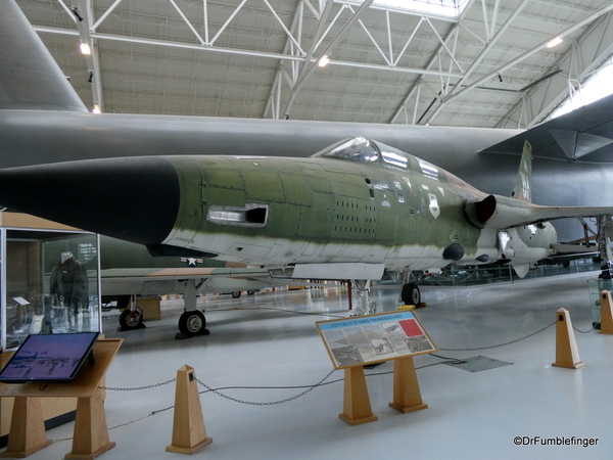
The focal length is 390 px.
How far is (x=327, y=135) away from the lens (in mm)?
10016

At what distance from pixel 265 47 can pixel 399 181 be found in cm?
1669

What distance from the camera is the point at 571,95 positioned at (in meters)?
22.3

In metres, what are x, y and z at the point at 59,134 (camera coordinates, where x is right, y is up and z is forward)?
(-5.12, 1.98, 8.09)

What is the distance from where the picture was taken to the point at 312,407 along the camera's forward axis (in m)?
3.68

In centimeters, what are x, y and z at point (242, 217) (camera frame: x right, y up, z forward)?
(-54, 11, 328)

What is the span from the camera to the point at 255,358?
6043mm

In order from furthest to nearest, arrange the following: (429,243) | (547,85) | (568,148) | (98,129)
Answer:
(547,85), (568,148), (98,129), (429,243)

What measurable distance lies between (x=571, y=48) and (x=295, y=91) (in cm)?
1756

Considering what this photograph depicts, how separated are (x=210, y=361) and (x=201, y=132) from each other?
5350 millimetres

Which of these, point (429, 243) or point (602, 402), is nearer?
point (602, 402)

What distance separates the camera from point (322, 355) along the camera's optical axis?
5934 millimetres

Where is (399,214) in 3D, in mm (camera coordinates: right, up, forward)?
(1118, 189, 4664)

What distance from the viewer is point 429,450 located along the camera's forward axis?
2656 mm

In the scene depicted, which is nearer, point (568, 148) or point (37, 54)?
point (37, 54)

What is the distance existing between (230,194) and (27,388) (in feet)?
6.69

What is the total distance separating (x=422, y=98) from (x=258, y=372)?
24.9 metres

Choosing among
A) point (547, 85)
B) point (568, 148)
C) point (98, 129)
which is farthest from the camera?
point (547, 85)

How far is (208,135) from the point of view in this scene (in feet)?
29.8

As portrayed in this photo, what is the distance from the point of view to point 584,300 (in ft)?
33.0

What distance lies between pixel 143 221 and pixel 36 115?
24.3 ft

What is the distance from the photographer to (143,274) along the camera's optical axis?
8656 millimetres

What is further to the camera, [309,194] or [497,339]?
[497,339]
